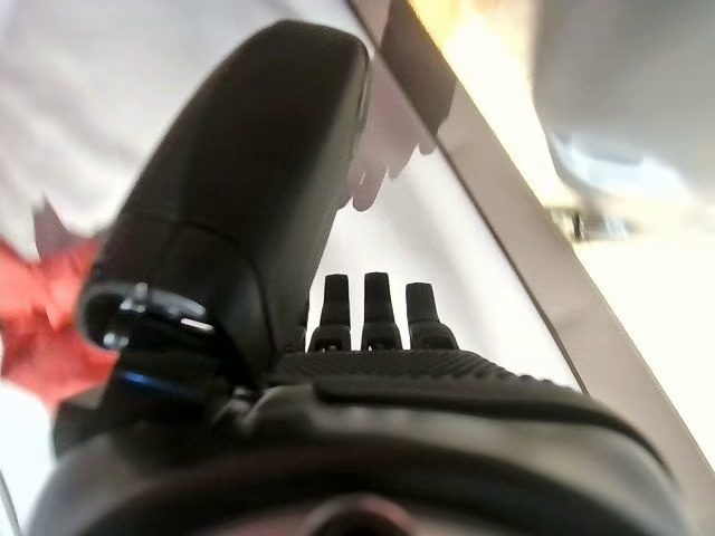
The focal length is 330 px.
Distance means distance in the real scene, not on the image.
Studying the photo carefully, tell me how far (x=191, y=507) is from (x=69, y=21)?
1.594ft

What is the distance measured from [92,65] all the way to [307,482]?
17.77 inches

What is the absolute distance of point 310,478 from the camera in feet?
0.142

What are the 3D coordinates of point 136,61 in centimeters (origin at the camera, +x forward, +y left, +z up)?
(34.1, 19.5, 20.6)

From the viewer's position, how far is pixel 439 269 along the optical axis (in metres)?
0.338

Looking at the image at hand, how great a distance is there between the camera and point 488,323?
34.4 centimetres

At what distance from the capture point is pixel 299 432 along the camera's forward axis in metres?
0.048

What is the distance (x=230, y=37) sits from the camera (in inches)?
13.12

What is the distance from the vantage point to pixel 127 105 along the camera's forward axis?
34.2 centimetres

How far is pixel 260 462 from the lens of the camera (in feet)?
0.144

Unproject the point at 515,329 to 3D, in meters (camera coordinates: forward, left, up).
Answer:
(0.359, -0.197, -0.068)

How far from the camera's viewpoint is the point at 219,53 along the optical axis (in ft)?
1.088

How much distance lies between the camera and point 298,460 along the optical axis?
4.5 cm

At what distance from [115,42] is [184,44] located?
7.7 centimetres

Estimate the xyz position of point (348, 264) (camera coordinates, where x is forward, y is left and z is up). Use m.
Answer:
(0.306, -0.016, 0.002)

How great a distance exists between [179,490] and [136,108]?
15.56 inches
